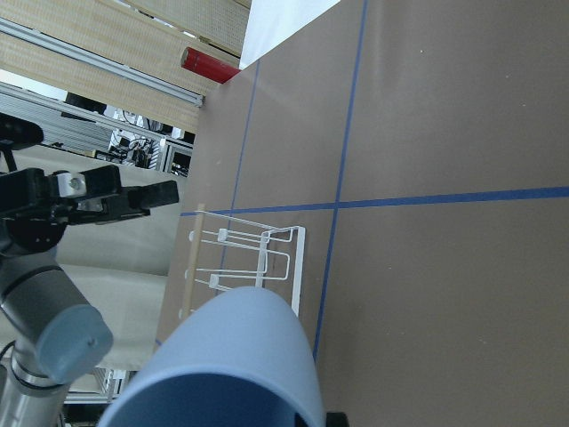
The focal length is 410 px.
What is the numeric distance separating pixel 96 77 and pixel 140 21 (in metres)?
0.28

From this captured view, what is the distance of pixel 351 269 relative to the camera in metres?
0.59

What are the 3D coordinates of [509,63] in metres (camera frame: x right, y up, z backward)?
(0.246, 0.163, -0.448)

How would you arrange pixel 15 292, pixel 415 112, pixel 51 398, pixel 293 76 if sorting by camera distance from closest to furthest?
pixel 15 292 < pixel 51 398 < pixel 415 112 < pixel 293 76

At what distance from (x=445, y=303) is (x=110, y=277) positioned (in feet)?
4.55

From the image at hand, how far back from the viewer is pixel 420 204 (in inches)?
20.12

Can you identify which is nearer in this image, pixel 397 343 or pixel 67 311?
pixel 67 311

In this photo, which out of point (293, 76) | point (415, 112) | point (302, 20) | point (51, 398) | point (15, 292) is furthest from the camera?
point (302, 20)

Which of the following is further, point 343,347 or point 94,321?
point 343,347

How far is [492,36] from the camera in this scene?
473mm

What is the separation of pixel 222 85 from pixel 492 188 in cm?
96.9

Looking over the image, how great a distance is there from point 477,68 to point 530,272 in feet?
0.81

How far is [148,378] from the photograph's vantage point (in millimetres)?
122

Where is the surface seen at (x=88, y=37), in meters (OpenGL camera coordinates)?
(-0.760, 0.675, -1.584)

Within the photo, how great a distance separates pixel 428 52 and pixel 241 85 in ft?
2.14

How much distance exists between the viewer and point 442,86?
1.713 ft

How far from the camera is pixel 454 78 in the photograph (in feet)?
1.66

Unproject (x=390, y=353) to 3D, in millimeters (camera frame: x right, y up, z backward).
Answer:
(130, -173, -502)

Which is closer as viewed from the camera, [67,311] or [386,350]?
[67,311]

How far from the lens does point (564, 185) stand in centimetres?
37.4

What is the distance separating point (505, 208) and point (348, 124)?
1.030 feet

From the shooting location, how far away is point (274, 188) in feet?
2.75

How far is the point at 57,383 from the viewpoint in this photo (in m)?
0.46
